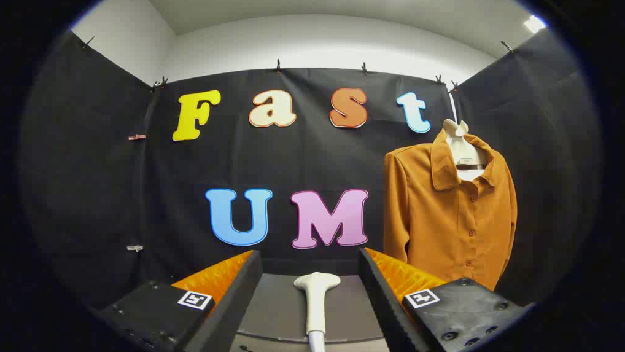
the spot at pixel (313, 204) distance from lens:
36.2 inches
direct distance the spot at pixel (232, 215)–the spot at pixel (313, 204):
15.5 inches
the spot at pixel (267, 59) vs the spot at pixel (232, 215) closest:
The spot at pixel (232, 215)
depth at the spot at pixel (315, 85):
38.9 inches
the spot at pixel (267, 59) → the spot at pixel (245, 70) length:
6.8 inches
lens-to-spot at pixel (353, 59) distance:
41.7 inches
the spot at pixel (353, 59) to the spot at pixel (315, 85) dist:
15.2 inches
